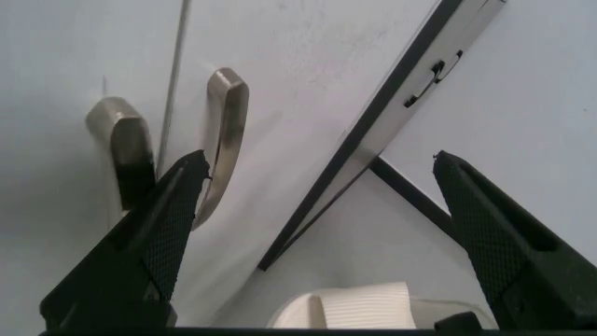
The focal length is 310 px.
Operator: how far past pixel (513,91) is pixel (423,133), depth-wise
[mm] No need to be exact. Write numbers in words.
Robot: One hundred eighty-nine millimetres
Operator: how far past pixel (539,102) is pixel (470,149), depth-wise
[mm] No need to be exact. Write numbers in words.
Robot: One hundred sixty millimetres
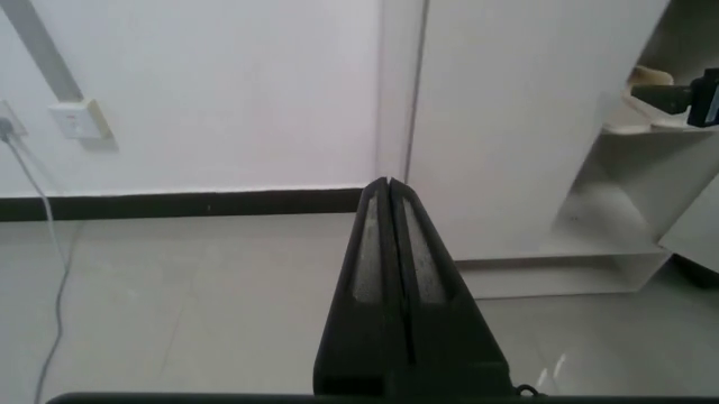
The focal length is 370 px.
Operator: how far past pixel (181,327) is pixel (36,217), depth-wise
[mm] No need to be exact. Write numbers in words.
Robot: One hundred thirty millimetres
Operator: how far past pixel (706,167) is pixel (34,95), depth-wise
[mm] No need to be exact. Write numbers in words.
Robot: One hundred millimetres
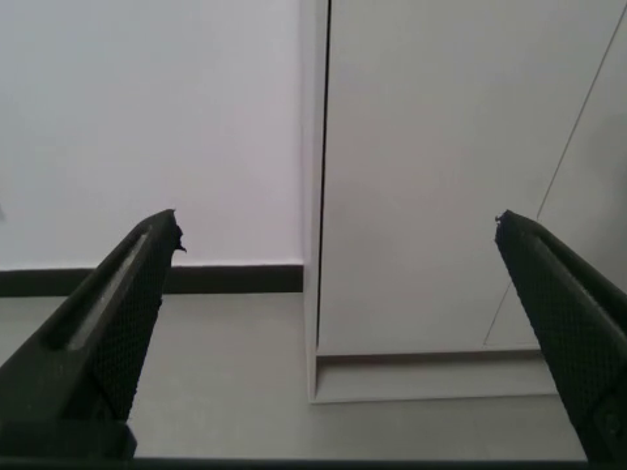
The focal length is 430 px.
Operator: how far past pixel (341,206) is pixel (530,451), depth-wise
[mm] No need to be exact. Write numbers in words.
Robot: One hundred eighty-four millimetres
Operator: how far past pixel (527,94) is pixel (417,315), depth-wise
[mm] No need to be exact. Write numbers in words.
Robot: One hundred sixty-four millimetres
